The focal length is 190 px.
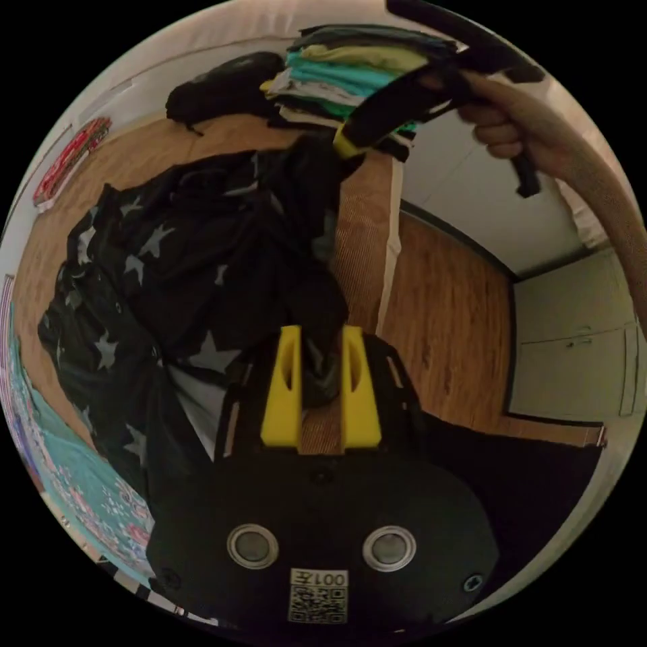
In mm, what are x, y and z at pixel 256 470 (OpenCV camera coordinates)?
(-21, 43, 46)

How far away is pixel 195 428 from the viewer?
12.9cm

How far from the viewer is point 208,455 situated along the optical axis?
0.407 ft

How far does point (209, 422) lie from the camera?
5.24 inches

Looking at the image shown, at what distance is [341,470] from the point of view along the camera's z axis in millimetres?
47

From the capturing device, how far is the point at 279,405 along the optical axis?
74mm

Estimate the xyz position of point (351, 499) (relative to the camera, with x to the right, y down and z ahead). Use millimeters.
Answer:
(7, 47, 40)

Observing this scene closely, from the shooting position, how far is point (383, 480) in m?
0.044

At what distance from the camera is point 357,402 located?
2.96 inches

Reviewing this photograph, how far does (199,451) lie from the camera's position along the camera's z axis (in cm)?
12.2

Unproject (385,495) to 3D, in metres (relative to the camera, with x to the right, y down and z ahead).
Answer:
(0.017, 0.047, 0.040)

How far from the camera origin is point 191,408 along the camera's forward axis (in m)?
0.134
